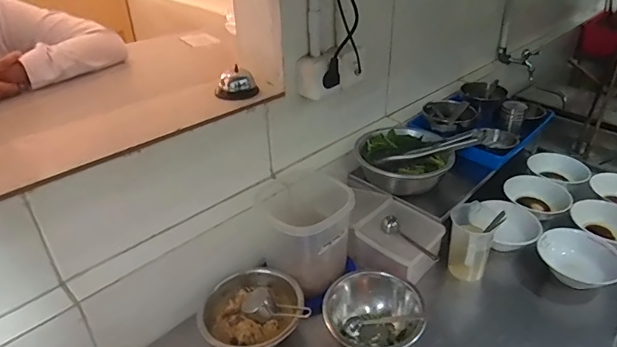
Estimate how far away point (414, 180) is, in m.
0.927
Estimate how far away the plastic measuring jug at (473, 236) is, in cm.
85.1
